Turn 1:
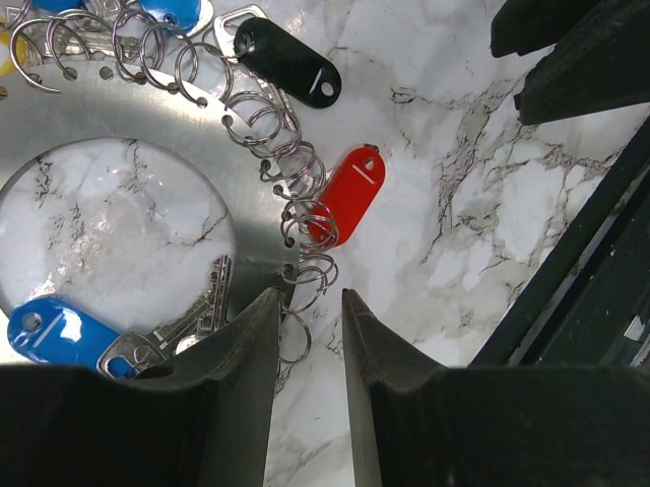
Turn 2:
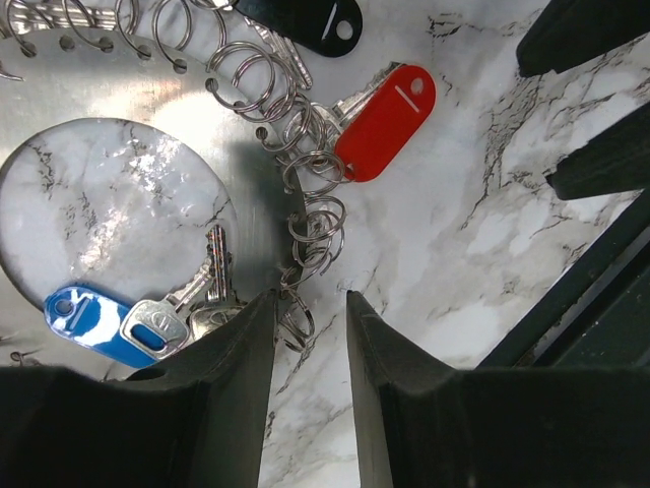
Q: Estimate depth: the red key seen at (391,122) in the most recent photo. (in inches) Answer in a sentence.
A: From where the picture was taken, the red key seen at (391,122) in the most recent photo is about 5.9 inches away.
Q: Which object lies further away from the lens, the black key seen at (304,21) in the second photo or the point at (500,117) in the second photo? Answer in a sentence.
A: Of the black key seen at (304,21) in the second photo and the point at (500,117) in the second photo, the one sitting further away is the point at (500,117) in the second photo.
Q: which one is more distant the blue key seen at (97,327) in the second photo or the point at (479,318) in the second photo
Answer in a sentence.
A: Of the blue key seen at (97,327) in the second photo and the point at (479,318) in the second photo, the more remote from the camera is the point at (479,318) in the second photo.
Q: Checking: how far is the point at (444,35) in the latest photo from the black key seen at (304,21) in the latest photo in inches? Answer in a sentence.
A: The point at (444,35) in the latest photo and the black key seen at (304,21) in the latest photo are 2.1 inches apart.
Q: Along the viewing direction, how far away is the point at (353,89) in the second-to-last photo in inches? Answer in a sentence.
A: Looking through the camera, the point at (353,89) in the second-to-last photo is about 7.0 inches away.
